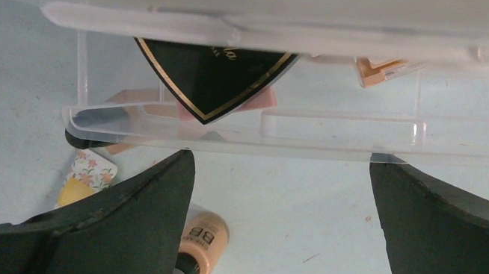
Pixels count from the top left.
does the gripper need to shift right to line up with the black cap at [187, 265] No.
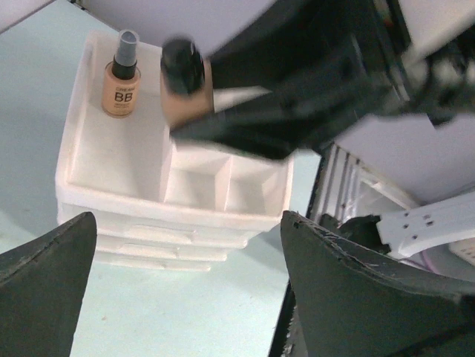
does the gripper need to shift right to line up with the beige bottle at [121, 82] No.
